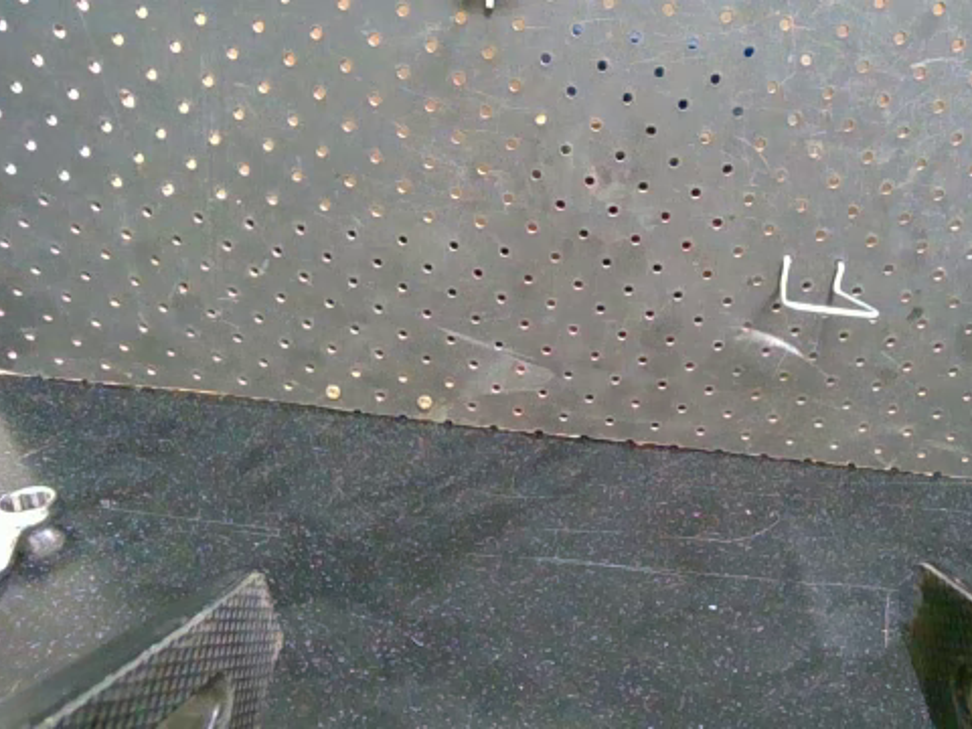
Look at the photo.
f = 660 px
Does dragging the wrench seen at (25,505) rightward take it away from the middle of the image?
no
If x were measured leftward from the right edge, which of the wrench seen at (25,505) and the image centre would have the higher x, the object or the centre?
the object
